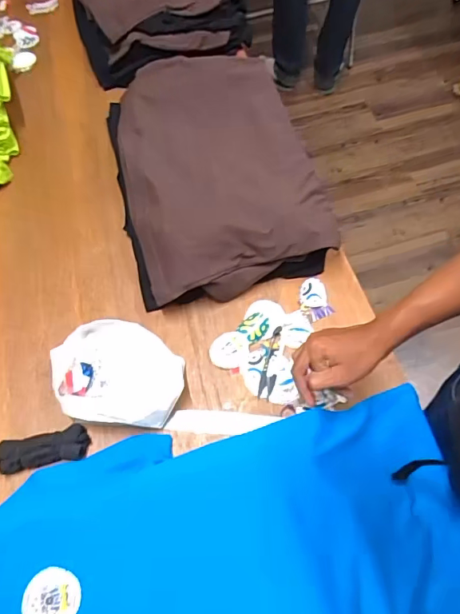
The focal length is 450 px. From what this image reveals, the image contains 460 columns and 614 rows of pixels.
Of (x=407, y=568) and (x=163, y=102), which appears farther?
(x=163, y=102)

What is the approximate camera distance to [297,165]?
85.6cm

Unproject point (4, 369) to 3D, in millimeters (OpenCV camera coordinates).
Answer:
(-369, 103, 729)

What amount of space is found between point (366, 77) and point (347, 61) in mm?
128

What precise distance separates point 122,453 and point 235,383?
0.646ft

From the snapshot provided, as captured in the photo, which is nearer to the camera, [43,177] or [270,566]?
[270,566]

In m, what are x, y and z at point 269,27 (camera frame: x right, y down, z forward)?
(0.203, -1.431, 2.285)

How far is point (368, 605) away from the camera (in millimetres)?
541

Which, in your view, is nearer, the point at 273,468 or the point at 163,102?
the point at 273,468

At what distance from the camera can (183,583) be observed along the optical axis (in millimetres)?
555

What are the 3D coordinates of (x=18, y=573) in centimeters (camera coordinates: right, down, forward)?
(-24.5, 30.9, 51.6)

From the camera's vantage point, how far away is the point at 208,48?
1.038 metres

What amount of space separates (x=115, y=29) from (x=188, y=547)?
1.011 m

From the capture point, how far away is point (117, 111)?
3.228 feet

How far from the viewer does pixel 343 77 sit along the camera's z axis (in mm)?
2171

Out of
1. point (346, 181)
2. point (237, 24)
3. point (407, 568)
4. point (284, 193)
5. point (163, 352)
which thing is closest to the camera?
point (407, 568)

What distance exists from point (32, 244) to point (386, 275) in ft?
4.192

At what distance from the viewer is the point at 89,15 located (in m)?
1.013

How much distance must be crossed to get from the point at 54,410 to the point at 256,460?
329mm

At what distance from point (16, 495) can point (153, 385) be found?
9.04 inches

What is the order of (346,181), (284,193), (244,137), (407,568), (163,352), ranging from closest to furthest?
1. (407,568)
2. (163,352)
3. (284,193)
4. (244,137)
5. (346,181)

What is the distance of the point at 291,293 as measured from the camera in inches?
30.59

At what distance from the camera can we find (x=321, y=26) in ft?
7.361
